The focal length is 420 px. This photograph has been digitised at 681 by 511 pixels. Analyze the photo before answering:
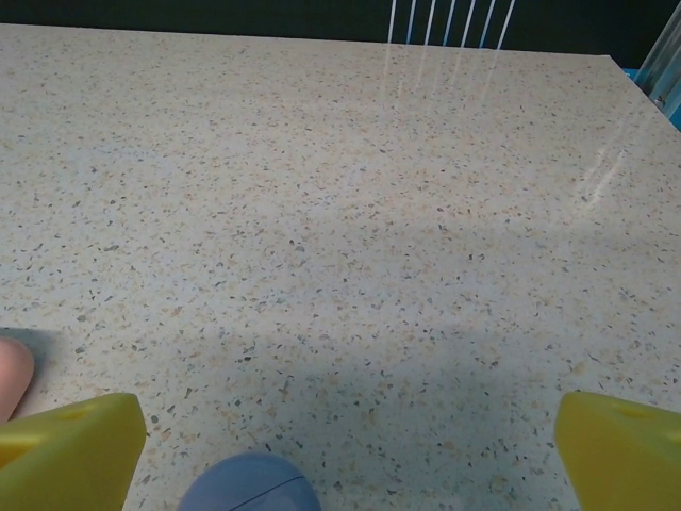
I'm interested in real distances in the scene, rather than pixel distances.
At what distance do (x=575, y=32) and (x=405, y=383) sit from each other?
40.8cm

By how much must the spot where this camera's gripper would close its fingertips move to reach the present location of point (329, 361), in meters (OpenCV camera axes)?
(-0.007, 0.011, 0.094)

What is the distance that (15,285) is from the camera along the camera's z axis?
8.06 inches

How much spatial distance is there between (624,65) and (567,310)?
358 millimetres

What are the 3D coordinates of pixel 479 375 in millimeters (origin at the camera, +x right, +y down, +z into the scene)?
(61, 52, 186)

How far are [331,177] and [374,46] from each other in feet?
0.687

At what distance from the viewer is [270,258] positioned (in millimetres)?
224

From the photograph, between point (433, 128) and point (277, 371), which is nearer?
point (277, 371)

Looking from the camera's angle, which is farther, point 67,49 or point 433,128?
point 67,49

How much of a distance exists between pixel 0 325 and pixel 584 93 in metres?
0.448

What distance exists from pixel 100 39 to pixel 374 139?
0.957 ft

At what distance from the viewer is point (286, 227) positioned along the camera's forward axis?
0.788ft

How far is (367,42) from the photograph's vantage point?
416mm

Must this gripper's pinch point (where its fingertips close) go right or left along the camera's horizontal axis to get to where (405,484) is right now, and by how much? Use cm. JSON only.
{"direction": "right", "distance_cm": 2.3}

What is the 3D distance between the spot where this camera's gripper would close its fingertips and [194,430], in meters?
0.099

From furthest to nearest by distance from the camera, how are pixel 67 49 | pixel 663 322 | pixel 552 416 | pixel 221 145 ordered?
pixel 67 49, pixel 221 145, pixel 663 322, pixel 552 416

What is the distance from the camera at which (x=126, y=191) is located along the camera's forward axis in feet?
0.833

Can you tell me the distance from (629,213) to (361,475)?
0.233 meters

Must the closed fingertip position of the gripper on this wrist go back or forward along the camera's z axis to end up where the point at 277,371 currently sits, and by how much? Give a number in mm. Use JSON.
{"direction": "forward", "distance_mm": 89}

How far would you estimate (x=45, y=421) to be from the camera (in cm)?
7.7

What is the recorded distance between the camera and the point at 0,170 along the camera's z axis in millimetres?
260

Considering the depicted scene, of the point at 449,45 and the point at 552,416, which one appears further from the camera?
the point at 449,45

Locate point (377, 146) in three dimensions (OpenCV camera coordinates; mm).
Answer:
(25, -81, 296)

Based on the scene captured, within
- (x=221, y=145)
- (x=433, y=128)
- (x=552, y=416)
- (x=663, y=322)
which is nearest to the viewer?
(x=552, y=416)

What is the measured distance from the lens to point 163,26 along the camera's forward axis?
40.7 cm

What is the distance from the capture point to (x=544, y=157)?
0.978 feet

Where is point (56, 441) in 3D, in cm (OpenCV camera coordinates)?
(-4.8, 3.1, 6.9)
